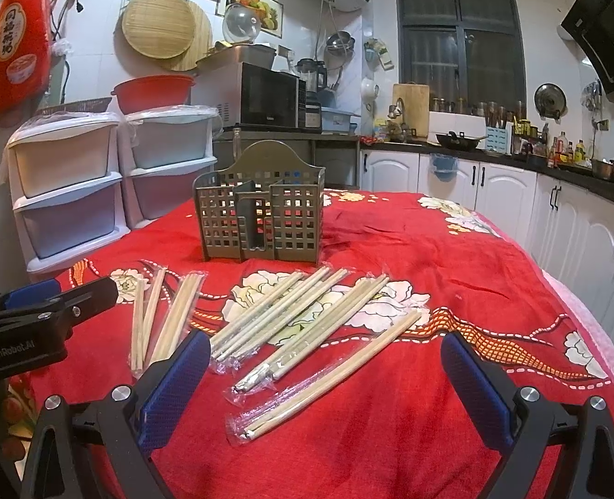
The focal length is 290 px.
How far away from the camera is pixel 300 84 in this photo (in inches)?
48.68

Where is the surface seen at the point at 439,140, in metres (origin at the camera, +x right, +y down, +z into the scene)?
(0.901, -0.764, 1.708)

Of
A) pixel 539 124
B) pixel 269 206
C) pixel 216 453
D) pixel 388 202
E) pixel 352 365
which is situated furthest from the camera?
pixel 539 124

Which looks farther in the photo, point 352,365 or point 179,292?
point 179,292

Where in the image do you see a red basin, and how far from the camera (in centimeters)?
(153, 92), 69.8 centimeters

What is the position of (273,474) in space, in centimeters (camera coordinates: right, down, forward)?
(-2.1, 12.2, 11.9)

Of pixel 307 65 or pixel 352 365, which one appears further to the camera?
pixel 307 65

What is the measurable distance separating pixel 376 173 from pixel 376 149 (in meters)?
0.17

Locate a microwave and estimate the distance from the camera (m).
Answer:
[266,101], 1.068 m

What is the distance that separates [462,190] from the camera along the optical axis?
1.63 meters

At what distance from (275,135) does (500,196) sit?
143.2cm

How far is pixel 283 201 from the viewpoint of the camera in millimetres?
358

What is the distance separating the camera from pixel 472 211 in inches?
26.14

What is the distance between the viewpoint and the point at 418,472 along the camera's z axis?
0.11 meters

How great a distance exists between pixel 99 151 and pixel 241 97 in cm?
55.5

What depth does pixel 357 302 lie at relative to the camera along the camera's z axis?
0.929 ft

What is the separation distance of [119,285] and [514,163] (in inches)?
78.48

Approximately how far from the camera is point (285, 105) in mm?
1178

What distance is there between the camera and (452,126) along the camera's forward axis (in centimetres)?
197.1
